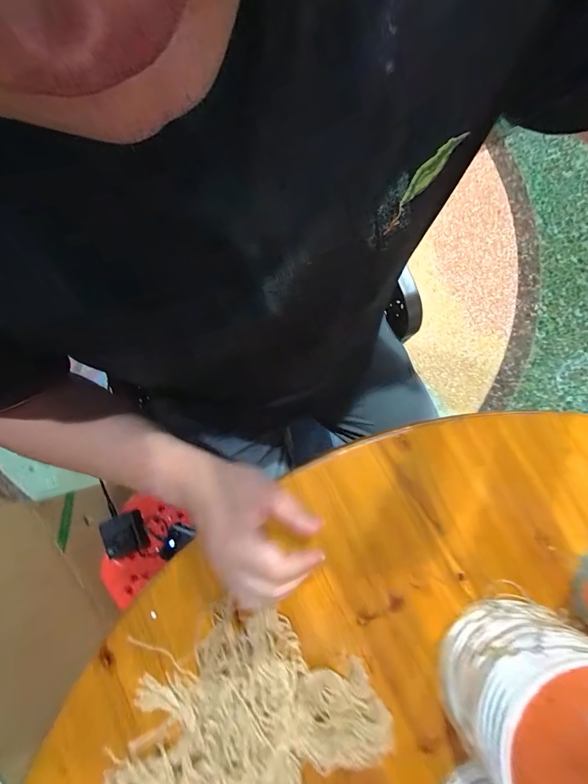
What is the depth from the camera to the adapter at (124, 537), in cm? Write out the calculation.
Opposite edges: (102, 542), (146, 528)
Actual span parallel to the image plane ≈ 9.4 cm
Span in the image = √((146 − 102)² + (542 − 528)²) = 46 px
Focal length ≈ 310 px
Distance from the camera = focal length × actual span / span in the image = 310 × 9.4 / 46 = 63.3 cm
